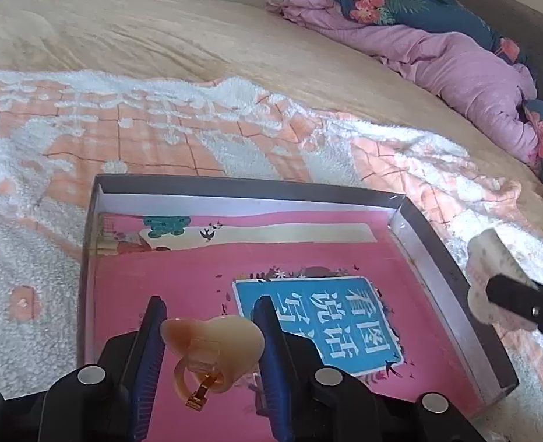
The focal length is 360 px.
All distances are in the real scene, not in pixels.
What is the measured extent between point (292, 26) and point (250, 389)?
1.41 metres

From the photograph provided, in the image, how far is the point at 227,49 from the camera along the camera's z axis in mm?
736

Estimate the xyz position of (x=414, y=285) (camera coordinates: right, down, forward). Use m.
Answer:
(0.139, 0.060, 0.322)

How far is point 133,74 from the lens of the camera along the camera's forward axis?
492 millimetres

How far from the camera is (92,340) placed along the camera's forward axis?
0.586 feet

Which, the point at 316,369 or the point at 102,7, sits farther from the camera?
the point at 102,7

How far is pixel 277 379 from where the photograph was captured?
7.9cm

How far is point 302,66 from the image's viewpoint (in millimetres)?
802

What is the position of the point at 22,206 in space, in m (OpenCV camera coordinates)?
(-0.195, -0.012, 0.234)

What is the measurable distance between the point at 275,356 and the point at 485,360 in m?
0.27

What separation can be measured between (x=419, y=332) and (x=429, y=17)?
1201mm

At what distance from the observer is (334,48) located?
1.16m

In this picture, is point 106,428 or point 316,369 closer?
point 106,428

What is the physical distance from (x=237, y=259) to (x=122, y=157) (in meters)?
0.16

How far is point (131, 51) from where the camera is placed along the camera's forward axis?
569mm

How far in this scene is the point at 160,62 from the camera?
0.57m

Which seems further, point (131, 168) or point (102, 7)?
point (102, 7)

